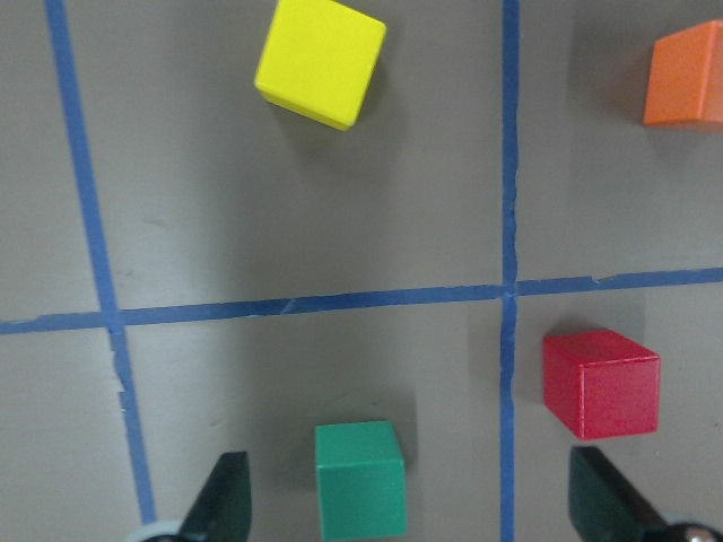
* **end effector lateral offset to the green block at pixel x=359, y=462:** left 1.6 cm
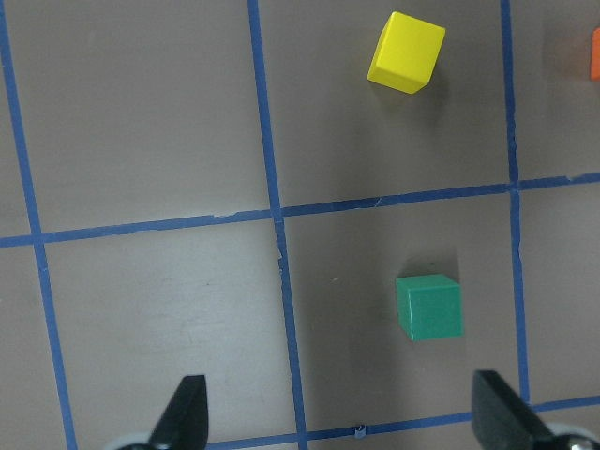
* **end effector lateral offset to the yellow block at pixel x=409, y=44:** right 7.8 cm
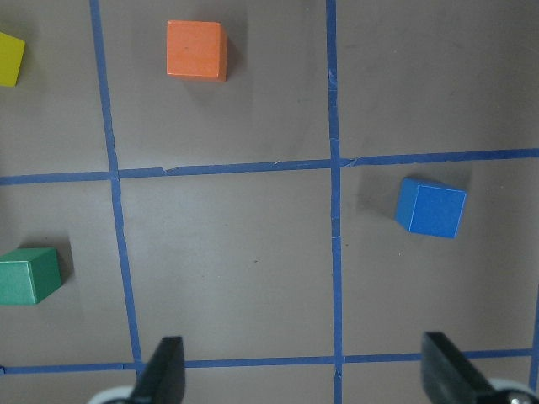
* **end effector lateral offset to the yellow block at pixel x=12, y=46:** left 27.4 cm
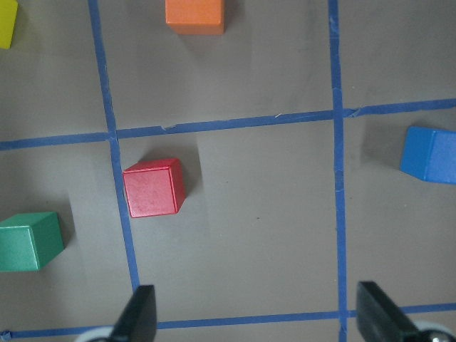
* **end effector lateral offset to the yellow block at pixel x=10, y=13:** left 23.4 cm
